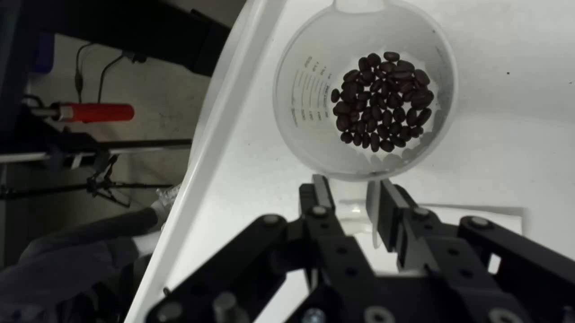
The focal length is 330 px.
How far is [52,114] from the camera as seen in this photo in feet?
1.113

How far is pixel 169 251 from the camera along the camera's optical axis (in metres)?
0.385

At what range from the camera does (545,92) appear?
227mm

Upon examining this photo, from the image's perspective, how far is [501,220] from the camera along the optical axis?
243 mm

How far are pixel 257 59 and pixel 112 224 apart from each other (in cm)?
94.5

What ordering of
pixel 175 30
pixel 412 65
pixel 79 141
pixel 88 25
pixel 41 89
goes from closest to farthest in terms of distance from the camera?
pixel 412 65, pixel 79 141, pixel 88 25, pixel 175 30, pixel 41 89

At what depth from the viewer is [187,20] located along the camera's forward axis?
431 millimetres

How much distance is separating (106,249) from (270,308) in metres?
0.738

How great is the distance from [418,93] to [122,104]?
353 millimetres

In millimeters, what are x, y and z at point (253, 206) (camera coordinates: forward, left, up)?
(344, 35, -47)

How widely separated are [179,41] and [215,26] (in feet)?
0.191

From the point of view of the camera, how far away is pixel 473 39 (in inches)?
9.59

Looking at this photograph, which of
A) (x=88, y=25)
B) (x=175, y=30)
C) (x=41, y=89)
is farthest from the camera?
(x=41, y=89)

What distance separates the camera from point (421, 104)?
0.715 feet

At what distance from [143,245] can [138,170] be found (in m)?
0.750

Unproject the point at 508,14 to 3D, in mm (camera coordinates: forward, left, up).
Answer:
(233, -156, 105)

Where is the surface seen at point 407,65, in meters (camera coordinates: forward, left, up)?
(0.214, -0.078, 0.063)

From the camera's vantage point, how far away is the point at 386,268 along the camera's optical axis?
0.284 meters

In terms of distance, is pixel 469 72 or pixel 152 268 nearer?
pixel 469 72

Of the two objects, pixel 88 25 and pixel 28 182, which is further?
pixel 28 182

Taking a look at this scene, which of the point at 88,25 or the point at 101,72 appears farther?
the point at 101,72

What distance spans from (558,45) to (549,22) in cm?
1.7

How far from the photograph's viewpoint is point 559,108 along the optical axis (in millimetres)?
225
